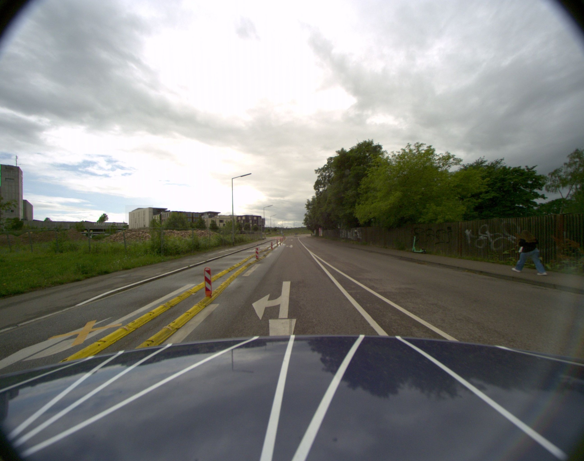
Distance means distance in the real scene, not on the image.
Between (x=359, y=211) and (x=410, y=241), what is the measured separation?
4.80 meters

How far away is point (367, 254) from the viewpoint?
1597 cm

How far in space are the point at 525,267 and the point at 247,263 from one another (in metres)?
11.7

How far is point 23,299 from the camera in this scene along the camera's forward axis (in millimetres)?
5531

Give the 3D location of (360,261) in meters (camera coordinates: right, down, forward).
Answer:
(3.96, 1.69, 12.15)

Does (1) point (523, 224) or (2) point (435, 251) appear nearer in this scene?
(1) point (523, 224)

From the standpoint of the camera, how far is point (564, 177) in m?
46.6

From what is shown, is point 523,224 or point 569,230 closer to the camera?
point 569,230

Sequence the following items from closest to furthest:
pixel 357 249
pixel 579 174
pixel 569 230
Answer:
pixel 569 230, pixel 357 249, pixel 579 174

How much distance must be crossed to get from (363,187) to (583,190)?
2501 inches

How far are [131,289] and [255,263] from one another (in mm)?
5585

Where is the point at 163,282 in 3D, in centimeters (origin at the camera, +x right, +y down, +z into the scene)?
(-476, 182, 754)

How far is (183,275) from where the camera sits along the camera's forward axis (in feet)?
29.0

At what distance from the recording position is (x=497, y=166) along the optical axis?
49090 millimetres

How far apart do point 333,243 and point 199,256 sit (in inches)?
694

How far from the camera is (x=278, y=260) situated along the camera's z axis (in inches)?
494

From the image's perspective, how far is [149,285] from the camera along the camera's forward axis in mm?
7060

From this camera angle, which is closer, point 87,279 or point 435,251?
point 87,279

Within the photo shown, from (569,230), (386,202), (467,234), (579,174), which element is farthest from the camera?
(579,174)

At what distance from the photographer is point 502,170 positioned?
45.5 metres

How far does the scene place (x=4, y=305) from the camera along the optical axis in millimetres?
5129

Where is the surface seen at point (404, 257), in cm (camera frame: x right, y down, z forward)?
(708, 156, 1300)

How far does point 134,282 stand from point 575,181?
80.3 metres
